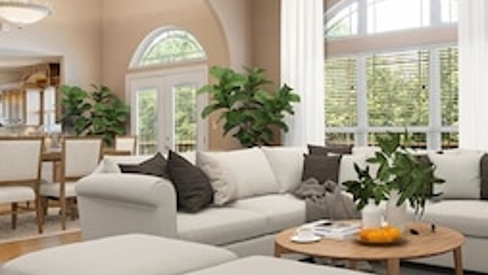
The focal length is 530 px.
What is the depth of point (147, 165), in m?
3.80
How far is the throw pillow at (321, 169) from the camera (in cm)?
475.8
